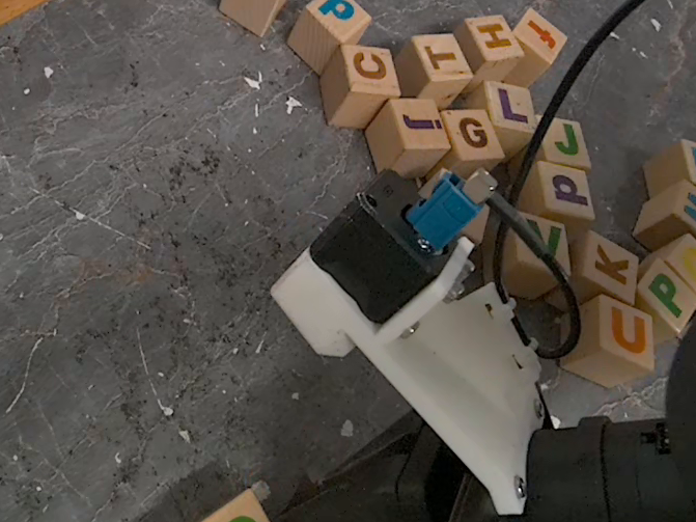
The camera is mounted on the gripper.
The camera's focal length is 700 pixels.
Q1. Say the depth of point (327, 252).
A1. 0.210m

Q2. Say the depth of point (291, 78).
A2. 0.400m

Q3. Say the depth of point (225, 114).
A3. 0.368m

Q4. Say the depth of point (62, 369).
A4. 0.275m

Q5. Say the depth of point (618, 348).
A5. 0.382m

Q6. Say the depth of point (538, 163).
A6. 0.414m

